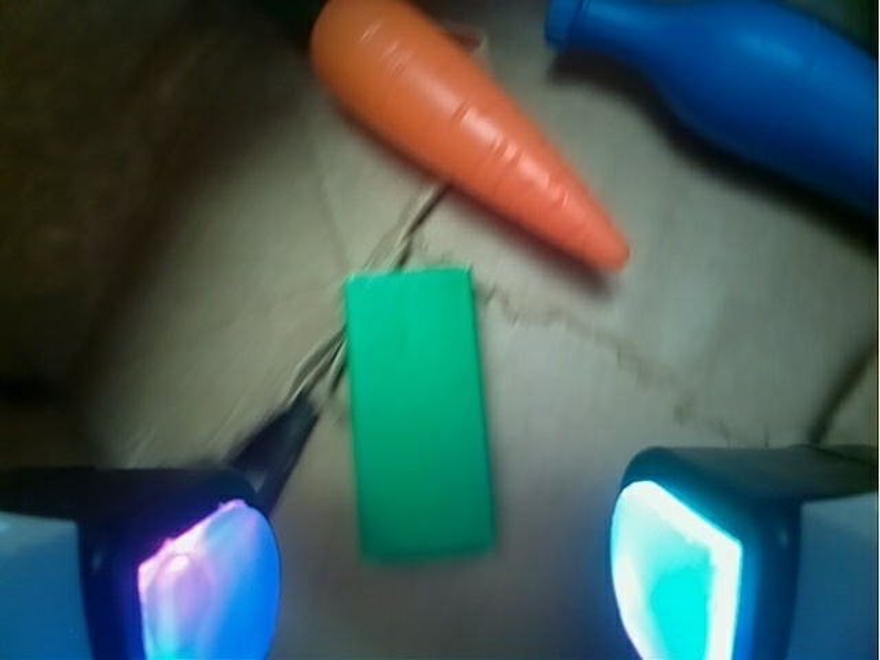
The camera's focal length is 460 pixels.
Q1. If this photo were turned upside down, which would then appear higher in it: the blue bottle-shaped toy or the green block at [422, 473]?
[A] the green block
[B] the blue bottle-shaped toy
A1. A

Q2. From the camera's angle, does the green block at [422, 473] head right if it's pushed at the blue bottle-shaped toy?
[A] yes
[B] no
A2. A

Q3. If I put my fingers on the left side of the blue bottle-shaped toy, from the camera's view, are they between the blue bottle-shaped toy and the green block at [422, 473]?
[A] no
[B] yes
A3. B

